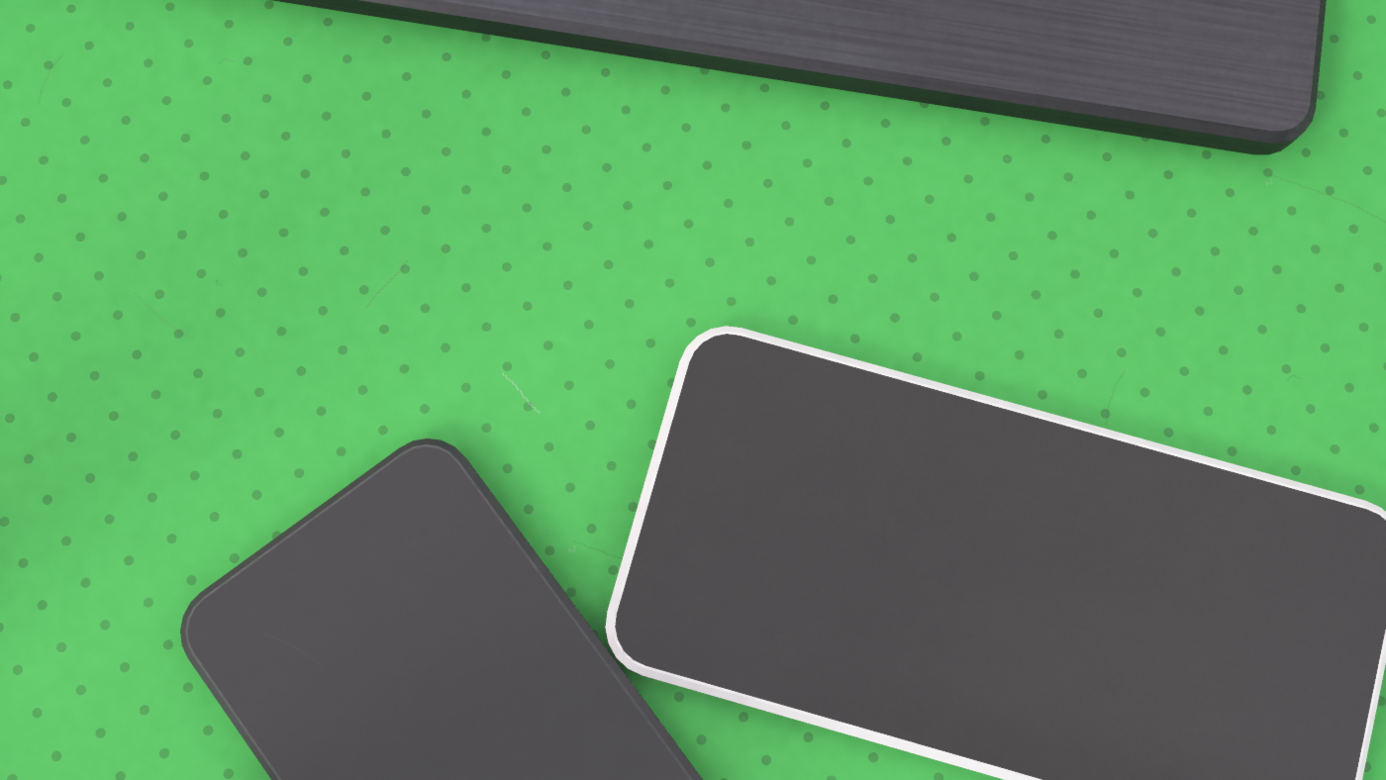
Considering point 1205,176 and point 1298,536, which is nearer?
point 1298,536

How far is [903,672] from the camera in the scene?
1.074 feet

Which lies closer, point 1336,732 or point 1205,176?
point 1336,732

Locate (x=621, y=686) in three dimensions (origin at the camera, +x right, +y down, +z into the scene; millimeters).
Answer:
(-14, 60, 326)

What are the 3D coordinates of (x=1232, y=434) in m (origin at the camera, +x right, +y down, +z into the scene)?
(0.115, 0.009, 0.345)

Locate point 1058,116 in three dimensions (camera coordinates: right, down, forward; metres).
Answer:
(0.079, -0.059, 0.351)

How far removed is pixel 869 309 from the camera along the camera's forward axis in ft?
1.147

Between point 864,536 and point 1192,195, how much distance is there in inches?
4.18

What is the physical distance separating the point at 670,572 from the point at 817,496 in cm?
3.4

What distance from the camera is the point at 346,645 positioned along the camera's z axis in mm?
328

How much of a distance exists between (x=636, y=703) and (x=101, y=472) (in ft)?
0.405

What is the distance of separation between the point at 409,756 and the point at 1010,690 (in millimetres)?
122

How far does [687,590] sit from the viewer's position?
330 millimetres

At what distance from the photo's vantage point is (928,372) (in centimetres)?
34.7

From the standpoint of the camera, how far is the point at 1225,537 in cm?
33.3

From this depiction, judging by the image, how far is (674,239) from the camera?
35.2 cm

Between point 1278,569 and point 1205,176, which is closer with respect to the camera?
point 1278,569

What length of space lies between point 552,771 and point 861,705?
6.3 centimetres

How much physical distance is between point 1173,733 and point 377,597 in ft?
0.535

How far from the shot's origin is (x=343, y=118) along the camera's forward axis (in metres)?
0.357

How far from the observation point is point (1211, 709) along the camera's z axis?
0.326 meters
